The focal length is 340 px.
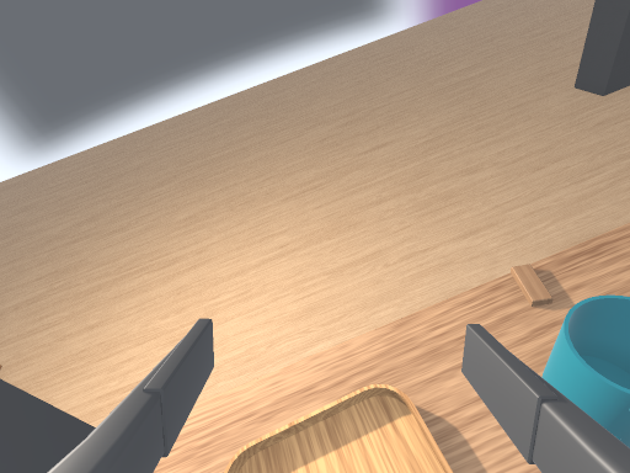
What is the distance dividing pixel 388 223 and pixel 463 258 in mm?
424

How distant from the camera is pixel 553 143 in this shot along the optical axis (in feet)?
6.174

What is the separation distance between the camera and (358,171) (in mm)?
2189

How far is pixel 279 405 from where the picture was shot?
391 millimetres

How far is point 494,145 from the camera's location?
2.009 metres

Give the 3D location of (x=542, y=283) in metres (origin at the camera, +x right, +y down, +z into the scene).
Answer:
(0.273, 0.057, 0.404)

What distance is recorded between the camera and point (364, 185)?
81.14 inches

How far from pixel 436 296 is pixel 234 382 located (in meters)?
0.879

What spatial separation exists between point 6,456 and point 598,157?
2305 mm

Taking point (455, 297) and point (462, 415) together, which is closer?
point (462, 415)

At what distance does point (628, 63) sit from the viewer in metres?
1.986

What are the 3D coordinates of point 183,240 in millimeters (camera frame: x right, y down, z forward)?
(-835, 27, 2136)

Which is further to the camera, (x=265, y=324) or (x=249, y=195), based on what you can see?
(x=249, y=195)

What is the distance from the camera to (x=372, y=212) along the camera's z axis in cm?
185.6

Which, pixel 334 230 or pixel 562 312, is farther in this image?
pixel 334 230

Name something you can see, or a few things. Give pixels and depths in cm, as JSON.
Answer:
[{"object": "mug", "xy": [601, 350], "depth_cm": 32.8}, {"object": "block", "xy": [530, 285], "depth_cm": 40.6}]

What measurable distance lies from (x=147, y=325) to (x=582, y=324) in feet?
5.848

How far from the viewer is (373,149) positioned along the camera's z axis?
2345mm
